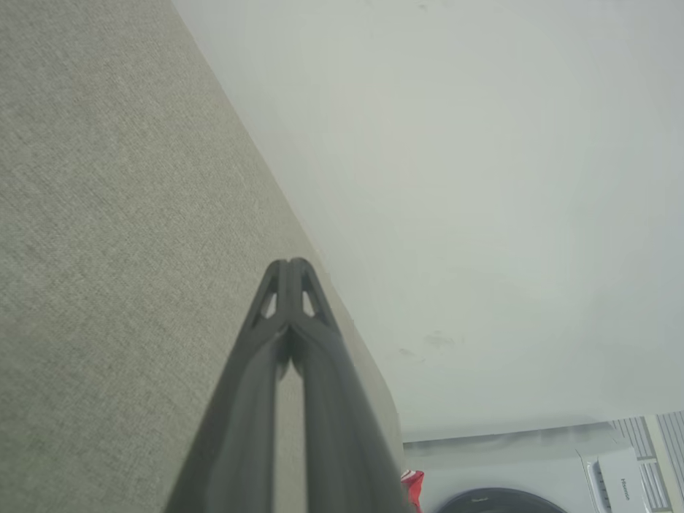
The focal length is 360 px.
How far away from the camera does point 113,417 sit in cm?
16.0

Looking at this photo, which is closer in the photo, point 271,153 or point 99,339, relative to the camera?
point 99,339

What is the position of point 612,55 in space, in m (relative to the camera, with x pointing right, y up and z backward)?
(0.407, 0.303, -0.553)

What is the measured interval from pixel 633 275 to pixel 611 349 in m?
0.26

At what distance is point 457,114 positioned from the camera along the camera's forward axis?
0.60 meters

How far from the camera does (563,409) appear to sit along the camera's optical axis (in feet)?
3.77

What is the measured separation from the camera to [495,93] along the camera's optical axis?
22.84 inches

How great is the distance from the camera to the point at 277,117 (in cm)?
59.3

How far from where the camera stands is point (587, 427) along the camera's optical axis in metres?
1.21

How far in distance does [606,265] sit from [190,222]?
2.854 feet

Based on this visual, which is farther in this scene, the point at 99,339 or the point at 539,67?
the point at 539,67

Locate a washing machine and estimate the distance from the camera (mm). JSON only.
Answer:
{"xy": [496, 497], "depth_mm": 1131}

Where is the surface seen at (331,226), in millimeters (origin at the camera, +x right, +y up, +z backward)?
(-23, 62, -732)

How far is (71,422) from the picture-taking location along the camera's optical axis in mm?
142

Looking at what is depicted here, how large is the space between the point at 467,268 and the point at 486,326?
8.03 inches

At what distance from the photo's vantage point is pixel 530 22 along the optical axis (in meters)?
0.52

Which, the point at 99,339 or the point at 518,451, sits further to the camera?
the point at 518,451

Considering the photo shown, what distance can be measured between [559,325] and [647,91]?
0.55 m
